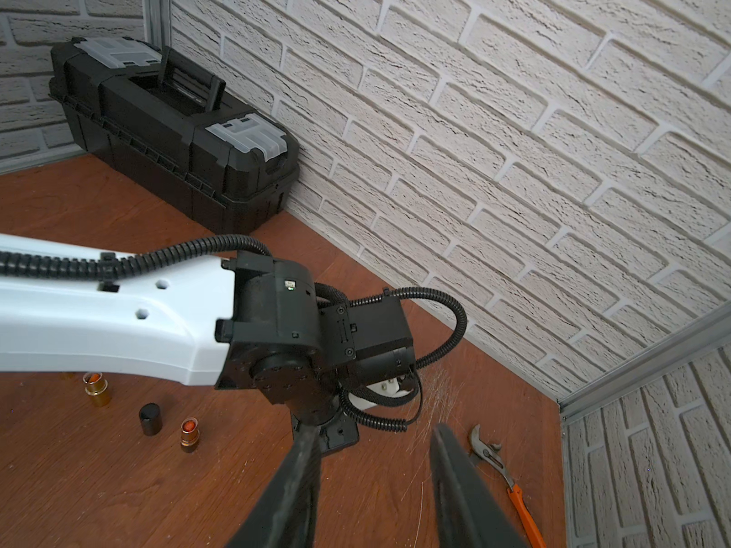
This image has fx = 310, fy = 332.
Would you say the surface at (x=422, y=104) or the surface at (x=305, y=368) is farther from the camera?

the surface at (x=422, y=104)

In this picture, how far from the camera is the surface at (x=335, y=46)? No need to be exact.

560 mm

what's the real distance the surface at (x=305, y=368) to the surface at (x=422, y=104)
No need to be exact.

497 mm

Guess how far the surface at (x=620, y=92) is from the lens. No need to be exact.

415 mm

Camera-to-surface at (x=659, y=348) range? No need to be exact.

544 mm

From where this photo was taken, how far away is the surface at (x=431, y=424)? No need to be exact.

535 mm

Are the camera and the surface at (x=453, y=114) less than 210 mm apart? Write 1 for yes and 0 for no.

0

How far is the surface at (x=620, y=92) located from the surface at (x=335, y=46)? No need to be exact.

463 mm

